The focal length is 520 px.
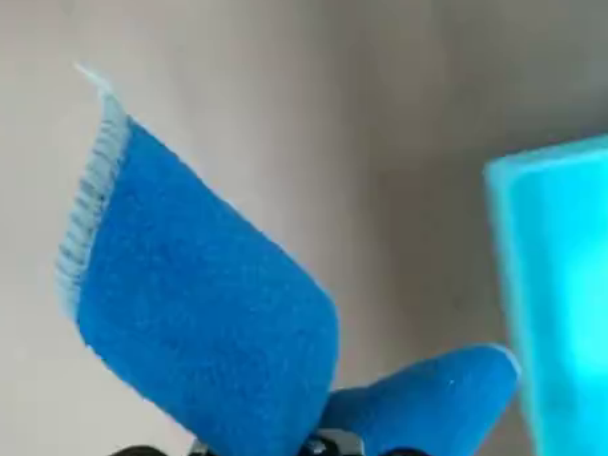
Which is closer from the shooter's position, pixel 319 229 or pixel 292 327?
pixel 292 327

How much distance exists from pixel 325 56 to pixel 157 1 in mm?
134

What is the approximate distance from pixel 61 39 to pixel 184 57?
0.330ft

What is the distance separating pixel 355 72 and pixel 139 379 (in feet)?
1.08

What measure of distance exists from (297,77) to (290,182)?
81 mm

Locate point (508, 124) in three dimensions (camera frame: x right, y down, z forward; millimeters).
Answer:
(152, -77, 381)

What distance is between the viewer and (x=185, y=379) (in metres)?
0.10

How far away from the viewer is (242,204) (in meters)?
0.42

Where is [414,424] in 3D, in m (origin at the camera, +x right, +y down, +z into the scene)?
(0.034, 0.060, 0.156)

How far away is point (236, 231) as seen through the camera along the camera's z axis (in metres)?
0.11

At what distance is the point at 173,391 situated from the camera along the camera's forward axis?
0.337ft

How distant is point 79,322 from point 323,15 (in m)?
0.33

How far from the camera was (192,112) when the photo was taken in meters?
0.41

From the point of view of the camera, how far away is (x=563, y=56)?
0.36 m

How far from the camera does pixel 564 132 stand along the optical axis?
377mm

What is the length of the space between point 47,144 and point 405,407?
1.282ft

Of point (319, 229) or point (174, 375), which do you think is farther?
point (319, 229)

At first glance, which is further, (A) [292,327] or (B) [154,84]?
(B) [154,84]

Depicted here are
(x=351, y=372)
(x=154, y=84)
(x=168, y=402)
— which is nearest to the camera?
(x=168, y=402)

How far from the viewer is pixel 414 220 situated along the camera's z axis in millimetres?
409

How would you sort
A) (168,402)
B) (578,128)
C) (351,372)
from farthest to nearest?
(351,372) → (578,128) → (168,402)

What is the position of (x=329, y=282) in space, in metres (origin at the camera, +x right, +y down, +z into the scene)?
(0.021, 0.046, 0.433)

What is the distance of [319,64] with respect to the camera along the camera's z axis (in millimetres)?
389
